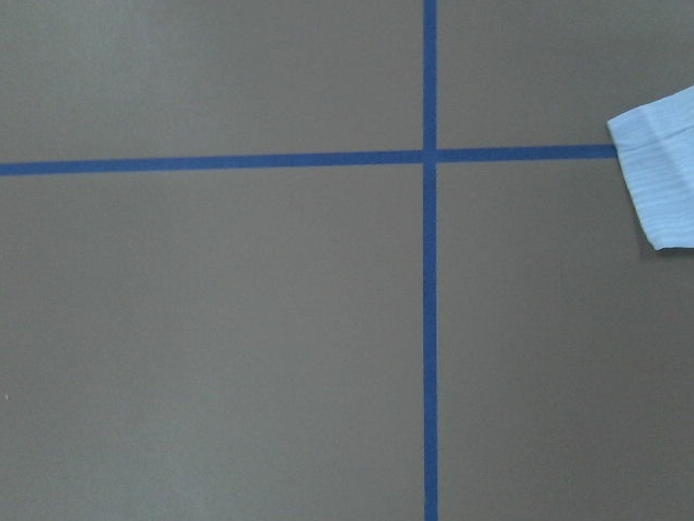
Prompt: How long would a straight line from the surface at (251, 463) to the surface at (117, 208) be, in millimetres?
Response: 227 mm

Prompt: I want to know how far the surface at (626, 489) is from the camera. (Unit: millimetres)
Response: 367 mm

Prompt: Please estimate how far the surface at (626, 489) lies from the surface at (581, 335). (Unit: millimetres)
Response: 117 mm

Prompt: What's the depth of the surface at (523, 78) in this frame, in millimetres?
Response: 377 mm

